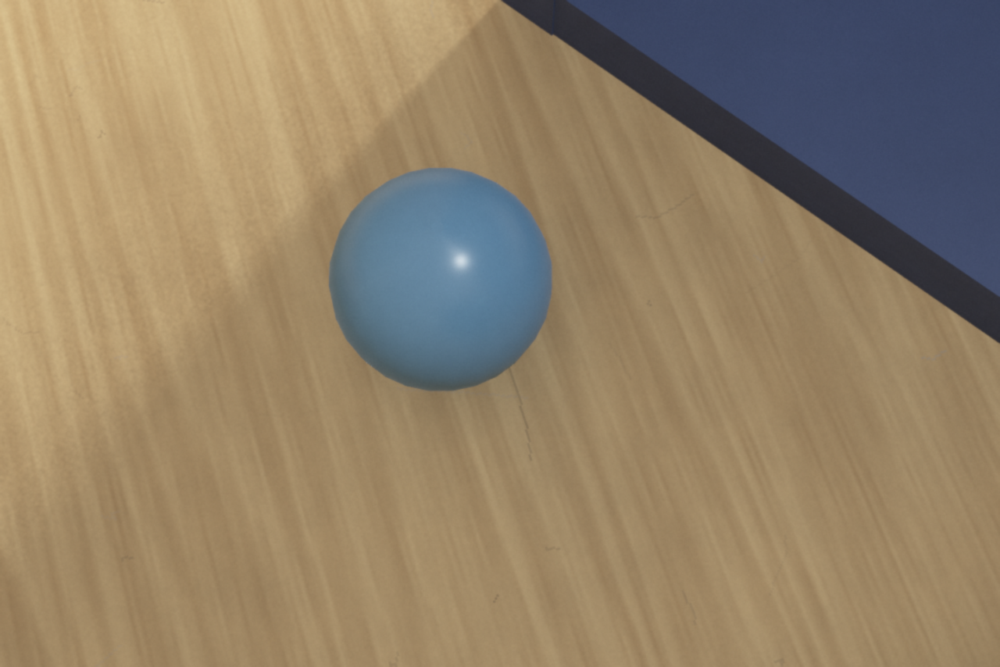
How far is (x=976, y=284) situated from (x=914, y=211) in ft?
0.063

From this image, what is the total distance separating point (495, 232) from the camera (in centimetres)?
29.0

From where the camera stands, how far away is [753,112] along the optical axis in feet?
1.080

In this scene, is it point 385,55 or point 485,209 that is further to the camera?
point 385,55

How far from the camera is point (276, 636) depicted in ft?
0.984

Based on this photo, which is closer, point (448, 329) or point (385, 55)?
point (448, 329)

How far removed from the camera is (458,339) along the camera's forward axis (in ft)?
0.947

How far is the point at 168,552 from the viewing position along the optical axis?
0.306 meters

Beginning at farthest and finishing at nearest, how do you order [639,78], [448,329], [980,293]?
1. [639,78]
2. [980,293]
3. [448,329]

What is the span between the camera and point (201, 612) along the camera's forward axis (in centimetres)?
30.2

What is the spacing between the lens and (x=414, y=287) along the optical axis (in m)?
0.285

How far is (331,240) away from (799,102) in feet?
0.333

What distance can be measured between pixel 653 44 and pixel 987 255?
0.266 feet

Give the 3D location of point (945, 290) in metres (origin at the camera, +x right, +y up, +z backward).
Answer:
(0.090, 0.009, -0.324)

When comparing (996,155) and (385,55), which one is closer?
(996,155)

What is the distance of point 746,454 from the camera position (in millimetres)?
315

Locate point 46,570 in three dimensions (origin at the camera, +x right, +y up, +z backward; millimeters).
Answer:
(-87, -45, -305)

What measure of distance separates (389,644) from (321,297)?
74 millimetres

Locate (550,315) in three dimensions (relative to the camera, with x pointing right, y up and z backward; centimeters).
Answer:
(1.0, 0.4, -32.7)

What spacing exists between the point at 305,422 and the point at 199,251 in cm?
4.5

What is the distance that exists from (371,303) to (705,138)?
0.094 meters

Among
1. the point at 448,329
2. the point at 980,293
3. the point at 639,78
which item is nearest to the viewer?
the point at 448,329

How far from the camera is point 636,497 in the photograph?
311mm
